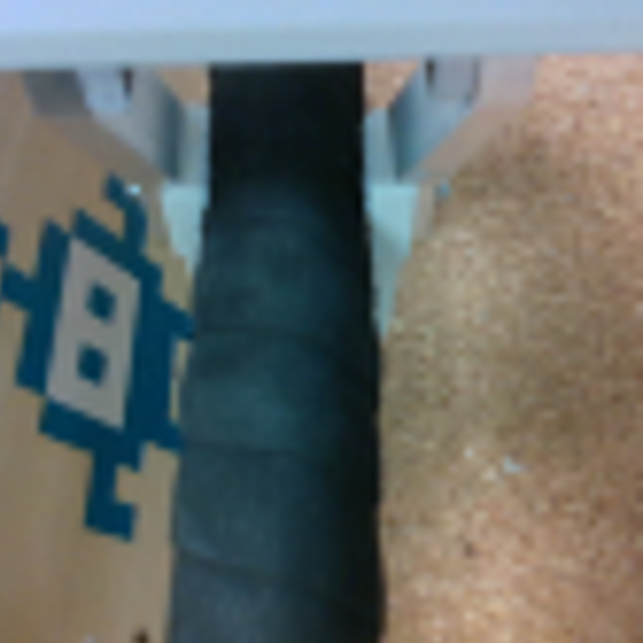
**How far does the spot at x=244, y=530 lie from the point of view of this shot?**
107 mm.

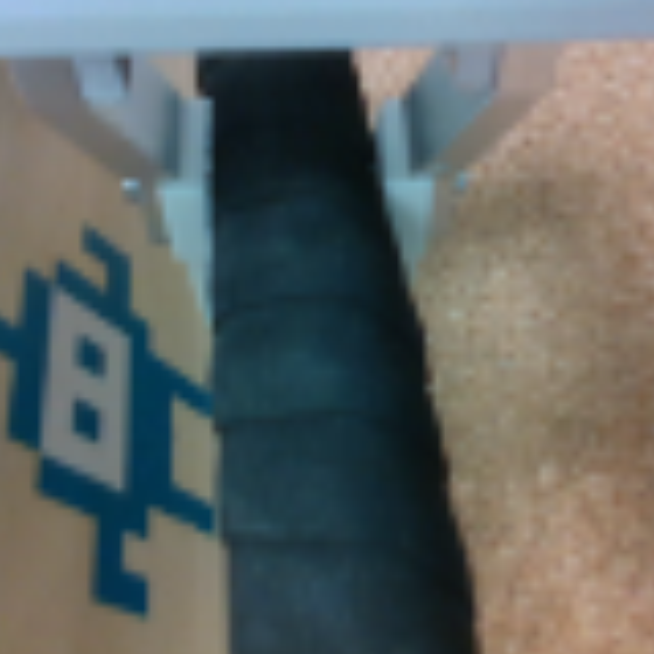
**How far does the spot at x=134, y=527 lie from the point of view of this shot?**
155 mm.

